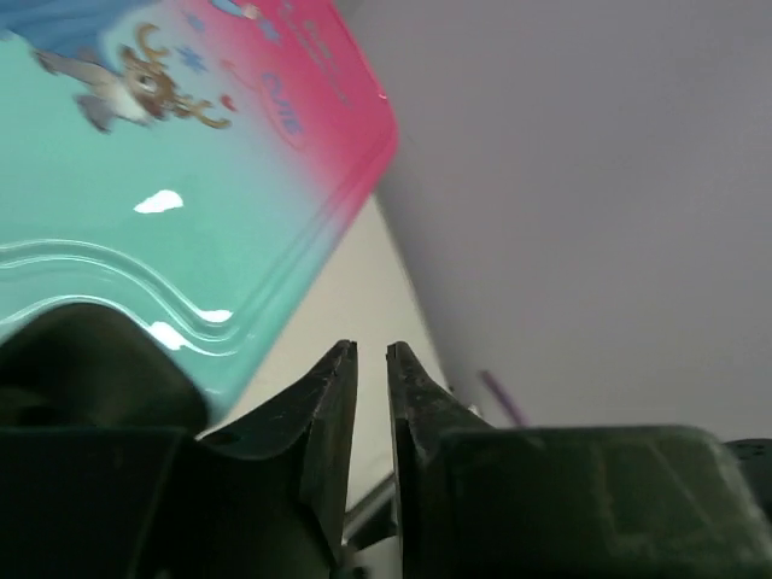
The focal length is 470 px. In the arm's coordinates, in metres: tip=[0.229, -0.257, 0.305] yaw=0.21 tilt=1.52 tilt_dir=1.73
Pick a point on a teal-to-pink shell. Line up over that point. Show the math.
Teal-to-pink shell: pixel (182, 181)
Going straight down, the gripper lands at: (235, 404)
Offset right in the image ≈ -0.050 m
Offset up in the image ≈ 0.083 m
Image right, in the arm's axes = (cos(yaw), sin(yaw)) = (cos(0.21), sin(0.21)) = (0.978, 0.208)
Image up, in the arm's axes = (-sin(yaw), cos(yaw)) = (-0.208, 0.978)
Move = offset right * image right + offset up * image up = -0.050 * (0.978, 0.208) + 0.083 * (-0.208, 0.978) = (-0.066, 0.071) m
New position = tip + move = (0.229, -0.257) + (-0.066, 0.071) = (0.163, -0.186) m
Length of the move = sqrt((-0.066)^2 + 0.071^2) = 0.097 m
Lined up before moving (within 0.02 m)? 0.097 >= 0.02, so no
